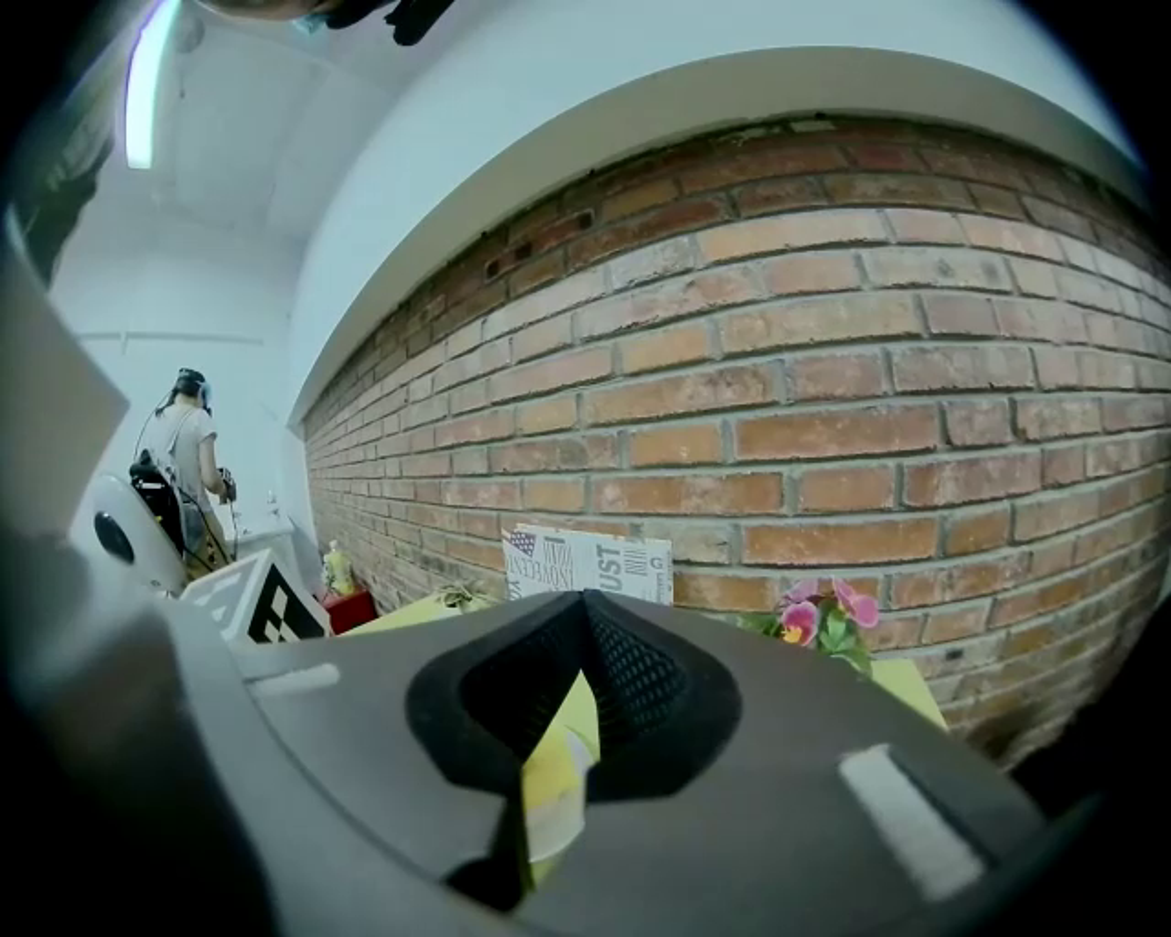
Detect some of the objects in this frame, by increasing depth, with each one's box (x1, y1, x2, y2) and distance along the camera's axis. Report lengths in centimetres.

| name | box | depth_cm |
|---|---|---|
| pink flower | [779, 600, 818, 646] | 16.8 |
| pink flower | [785, 578, 820, 604] | 19.7 |
| white printed box | [503, 525, 673, 606] | 36.3 |
| red box | [322, 591, 377, 635] | 82.4 |
| yellow bottle | [324, 540, 357, 597] | 86.0 |

